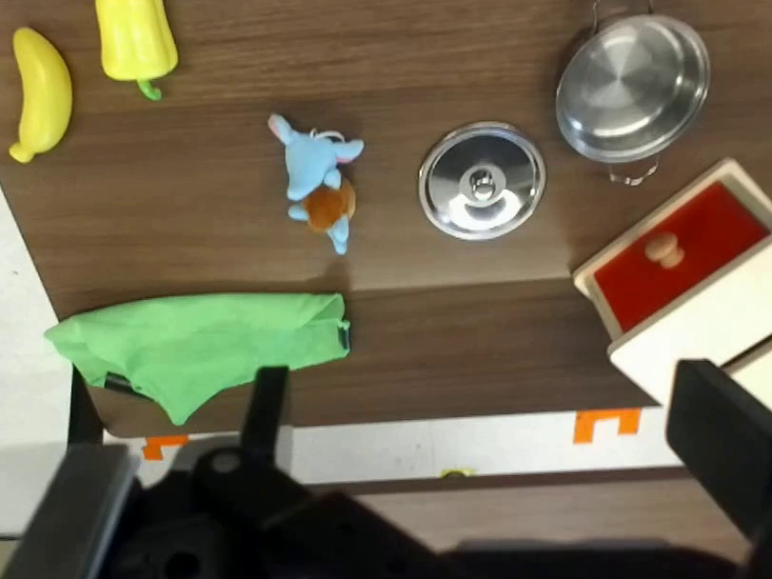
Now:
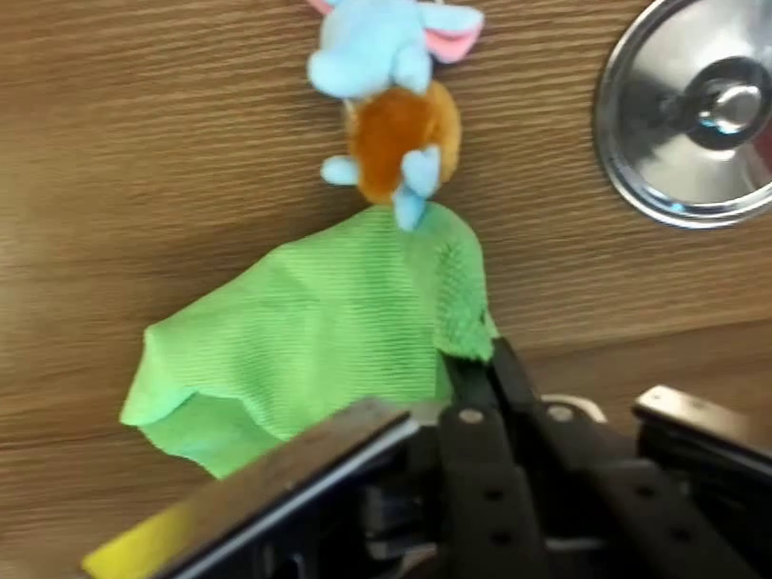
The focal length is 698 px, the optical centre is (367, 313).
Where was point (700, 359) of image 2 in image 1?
[476, 300]
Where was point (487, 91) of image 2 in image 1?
[365, 170]
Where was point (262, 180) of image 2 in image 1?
[248, 203]
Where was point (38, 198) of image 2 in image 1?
[129, 205]
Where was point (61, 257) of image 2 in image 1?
[140, 234]
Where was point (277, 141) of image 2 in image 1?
[257, 186]
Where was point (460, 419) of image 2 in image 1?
on the gripper
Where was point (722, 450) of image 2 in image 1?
on the gripper
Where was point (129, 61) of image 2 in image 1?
[181, 145]
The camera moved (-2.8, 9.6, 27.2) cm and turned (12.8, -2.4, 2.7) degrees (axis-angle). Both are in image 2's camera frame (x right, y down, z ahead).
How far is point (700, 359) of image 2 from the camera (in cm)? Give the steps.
In image 1: (476, 300)
Lens distortion: small
Without the rotation = (476, 300) rotated by (-12.8, 2.4, -2.7) degrees = (512, 452)
Shift in x = 512 - 700 = -188 px
Pixels from centre = 512 - 367 = 145 px
Depth = (focal length * move right - pixels from centre * move ahead) / shift = (698 * (-2.8) - 145 * 27.2) / (-188) = (-1954.4 - 3944) / (-188) = -5898.4 / (-188) = 31.4 cm
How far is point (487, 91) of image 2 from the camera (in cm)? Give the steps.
In image 1: (365, 170)
Lens distortion: small
Without the rotation = (365, 170) rotated by (-12.8, 2.4, -2.7) degrees = (391, 327)
Shift in y = 327 - 91 = 236 px
Pixels from centre = 327 - 313 = 14 px
Depth = (focal length * move down - pixels from centre * move ahead) / shift = (698 * 9.6 - 14 * 27.2) / 236 = (6700.8 - 380.8) / 236 = 6320 / 236 = 26.8 cm
